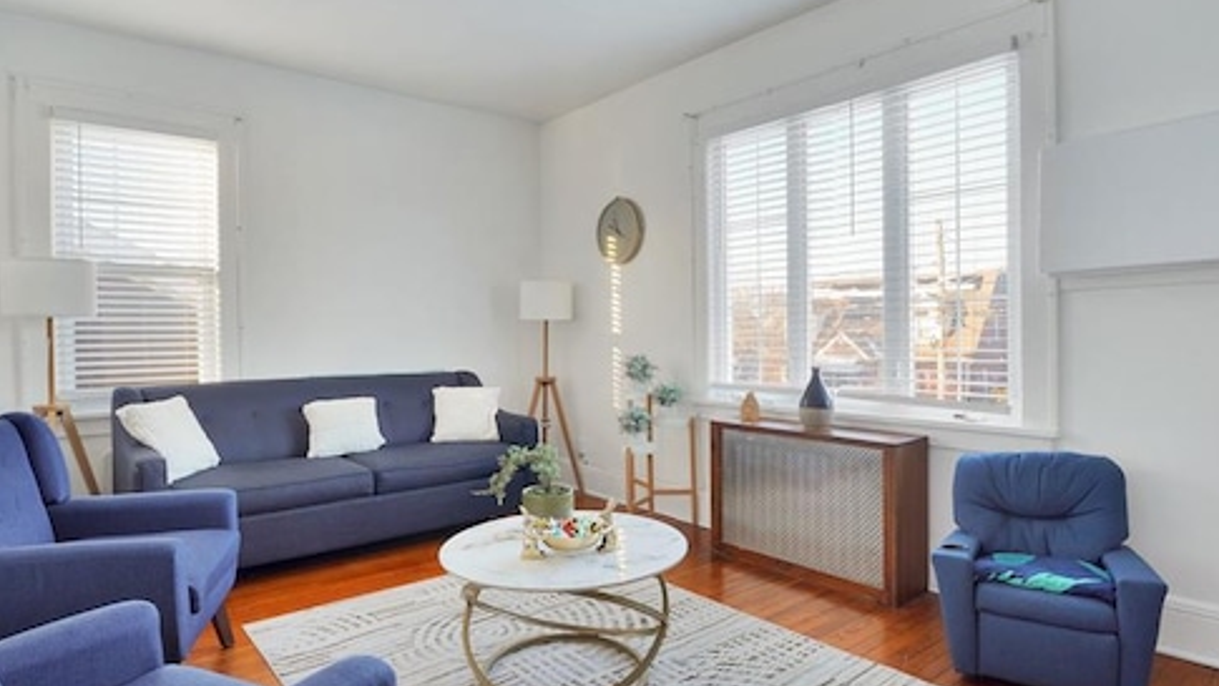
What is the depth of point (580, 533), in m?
2.431
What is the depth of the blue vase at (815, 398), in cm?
356.4
